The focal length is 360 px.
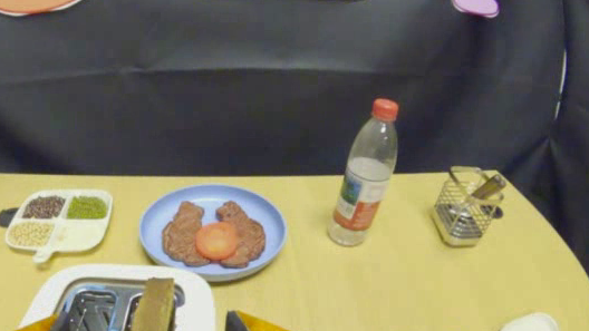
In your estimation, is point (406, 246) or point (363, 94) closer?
point (406, 246)

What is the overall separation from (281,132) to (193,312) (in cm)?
61.6

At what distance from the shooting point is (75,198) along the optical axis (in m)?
0.497

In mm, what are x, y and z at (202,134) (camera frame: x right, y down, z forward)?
(-192, -76, 736)

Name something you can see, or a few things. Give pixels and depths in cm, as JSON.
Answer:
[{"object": "blue plate", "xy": [266, 224], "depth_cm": 52.7}]

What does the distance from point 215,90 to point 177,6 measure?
0.212m

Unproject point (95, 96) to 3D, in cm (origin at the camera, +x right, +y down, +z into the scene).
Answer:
(-38.7, -16.3, 62.4)

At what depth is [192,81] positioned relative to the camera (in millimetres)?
680

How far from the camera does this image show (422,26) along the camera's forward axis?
74.4 cm

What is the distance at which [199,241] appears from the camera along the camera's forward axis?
456 millimetres

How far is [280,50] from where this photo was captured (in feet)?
2.313

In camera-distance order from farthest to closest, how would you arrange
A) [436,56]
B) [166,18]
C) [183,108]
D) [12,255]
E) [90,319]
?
[436,56]
[183,108]
[166,18]
[12,255]
[90,319]

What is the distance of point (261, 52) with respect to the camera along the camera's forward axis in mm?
697

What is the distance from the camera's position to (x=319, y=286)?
44.5 centimetres

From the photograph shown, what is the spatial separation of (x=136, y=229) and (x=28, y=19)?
520 mm

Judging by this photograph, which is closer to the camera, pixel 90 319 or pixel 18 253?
pixel 90 319

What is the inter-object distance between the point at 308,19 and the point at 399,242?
0.510 m

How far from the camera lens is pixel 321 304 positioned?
418mm
